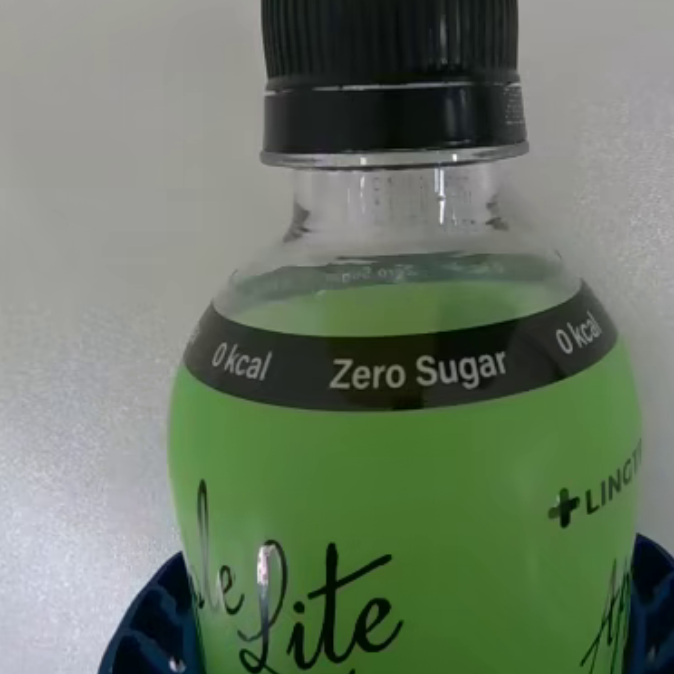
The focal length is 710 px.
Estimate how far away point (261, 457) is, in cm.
8.2
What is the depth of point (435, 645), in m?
0.082
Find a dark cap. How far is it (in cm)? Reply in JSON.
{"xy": [390, 44], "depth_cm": 8.2}
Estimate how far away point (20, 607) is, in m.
0.157
